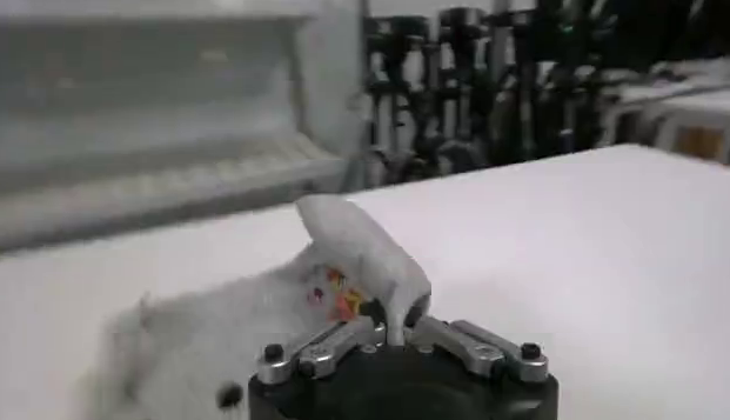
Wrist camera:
1. What's the z-distance of the fabric at pixel (214, 340) from the camera? Give it in mm. Use a full sentence.
The fabric at pixel (214, 340) sits 329 millimetres from the camera.
2. Would point (334, 139) be more than 500 millimetres from the camera in this shot?
yes
